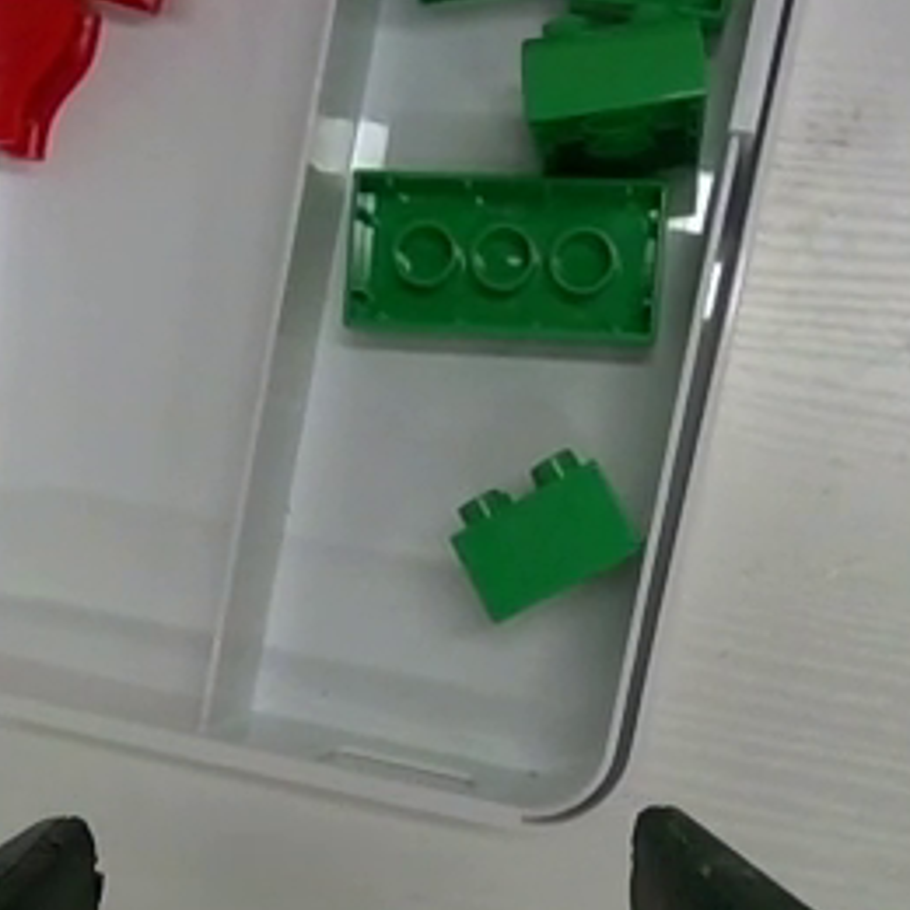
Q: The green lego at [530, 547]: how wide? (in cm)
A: 1.9 cm.
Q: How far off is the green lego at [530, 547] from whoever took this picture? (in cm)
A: 26.3 cm.
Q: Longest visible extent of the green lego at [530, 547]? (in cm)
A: 3.1 cm.
